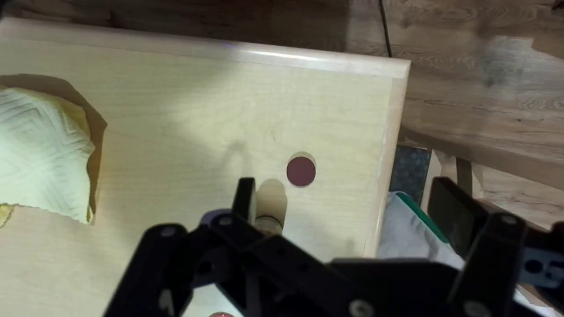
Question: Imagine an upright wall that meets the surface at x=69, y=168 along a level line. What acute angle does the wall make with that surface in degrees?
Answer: about 65 deg

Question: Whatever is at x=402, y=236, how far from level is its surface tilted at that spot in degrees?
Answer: about 69 deg

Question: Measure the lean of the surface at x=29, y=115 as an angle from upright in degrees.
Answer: about 88 deg

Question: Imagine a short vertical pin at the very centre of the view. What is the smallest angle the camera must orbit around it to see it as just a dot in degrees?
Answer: about 12 deg

